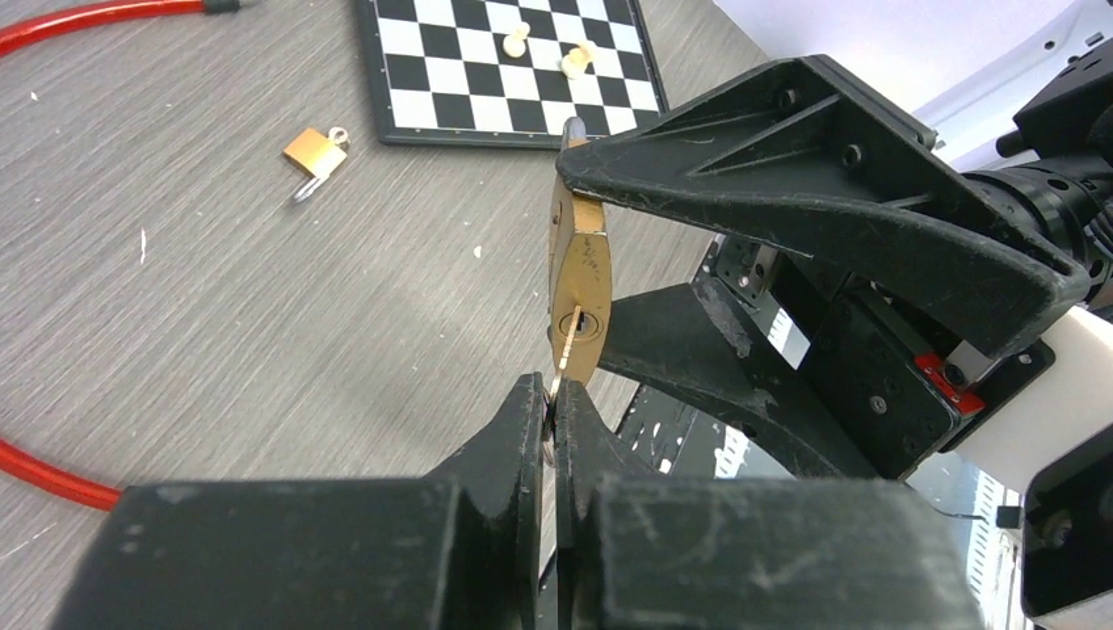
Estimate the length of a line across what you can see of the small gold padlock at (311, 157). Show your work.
Real size ≈ 3.8 cm
Edge pixels: (294, 140), (329, 175)
Size in the image = √((329 − 294)² + (175 − 140)²) = 49 px
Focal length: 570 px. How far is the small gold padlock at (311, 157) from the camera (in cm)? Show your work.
Distance = focal length × real size / size in the image = 570 × 3.8 / 49 = 44.2 cm
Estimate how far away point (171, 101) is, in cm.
42.0
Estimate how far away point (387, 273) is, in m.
0.456
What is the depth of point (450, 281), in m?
0.478
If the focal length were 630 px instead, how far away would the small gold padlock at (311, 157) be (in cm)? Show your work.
Distance = focal length × real size / size in the image = 630 × 3.8 / 49 = 48.9 cm
